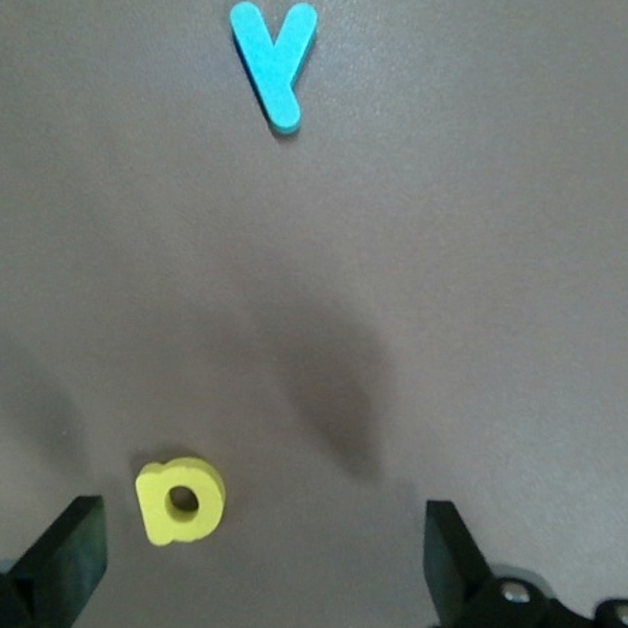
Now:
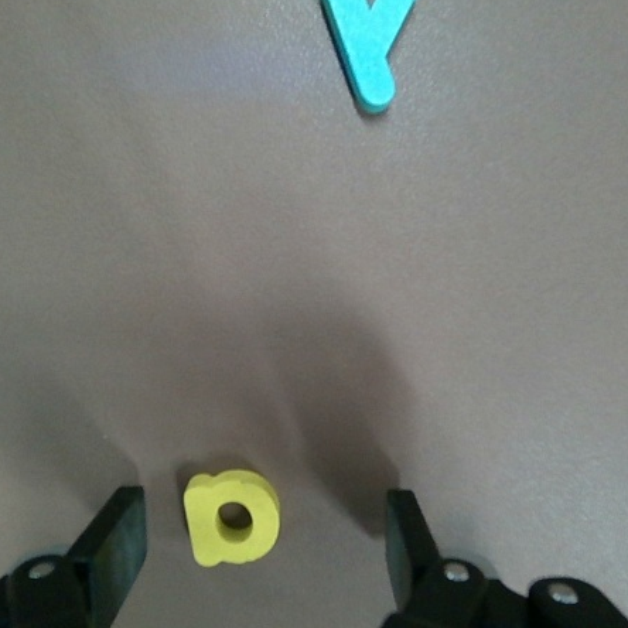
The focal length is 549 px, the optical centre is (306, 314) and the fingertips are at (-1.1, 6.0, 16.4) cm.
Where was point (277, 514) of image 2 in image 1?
[221, 496]
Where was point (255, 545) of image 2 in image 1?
[202, 524]
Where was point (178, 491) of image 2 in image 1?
[132, 478]
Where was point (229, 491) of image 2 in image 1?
[176, 476]
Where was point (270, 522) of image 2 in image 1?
[215, 503]
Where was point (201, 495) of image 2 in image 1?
[151, 481]
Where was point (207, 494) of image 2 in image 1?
[156, 480]
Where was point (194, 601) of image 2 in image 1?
[151, 578]
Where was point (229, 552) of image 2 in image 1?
[179, 531]
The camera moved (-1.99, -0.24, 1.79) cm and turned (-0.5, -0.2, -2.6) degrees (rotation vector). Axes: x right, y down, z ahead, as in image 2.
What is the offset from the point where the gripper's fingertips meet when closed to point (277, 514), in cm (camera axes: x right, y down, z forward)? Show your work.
Match in image 1: (221, 496)
Lens distortion: small
With the camera's turn undone = (221, 496) rotated by (0.5, 0.2, 2.6) degrees = (215, 487)
Shift in x = 215 - 277 = -62 px
Pixels from centre = 215 - 306 = -91 px
Depth = (focal length * move right - pixels from centre * move ahead) / shift = (549 * (-1.99) - (-91) * 1.79) / (-62) = (-1092.51 - (-162.89)) / (-62) = -929.62 / (-62) = 15.0 cm
Right of the camera = (x - centre x) * depth / focal length = (277 - 306) * 15.0 / 549 = -0.8 cm
Down from the camera = (y - centre y) * depth / focal length = (514 - 314) * 15.0 / 549 = 5.5 cm
From the fingertips = (right, down, depth) - fingertips = (-0.8, 5.5, 15.0) - (-1.1, 6.0, 16.4) = (0.3, -0.5, -1.4) cm
Between the fingers? yes
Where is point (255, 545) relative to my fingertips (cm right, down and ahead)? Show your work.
Match in image 1: (202, 524)
Lens distortion: small
With the camera's turn undone = (202, 524) rotated by (0.5, 0.2, 2.6) degrees = (195, 514)
Shift in x = 195 - 255 = -60 px
Pixels from centre = 195 - 306 = -111 px
Depth = (focal length * move right - pixels from centre * move ahead) / shift = (549 * (-1.99) - (-111) * 1.79) / (-60) = (-1092.51 - (-198.69)) / (-60) = -893.82 / (-60) = 14.9 cm
Right of the camera = (x - centre x) * depth / focal length = (255 - 306) * 14.9 / 549 = -1.4 cm
Down from the camera = (y - centre y) * depth / focal length = (545 - 314) * 14.9 / 549 = 6.3 cm
From the fingertips = (right, down, depth) - fingertips = (-1.4, 6.3, 14.9) - (-1.1, 6.0, 16.4) = (-0.3, 0.3, -1.5) cm
Between the fingers? yes
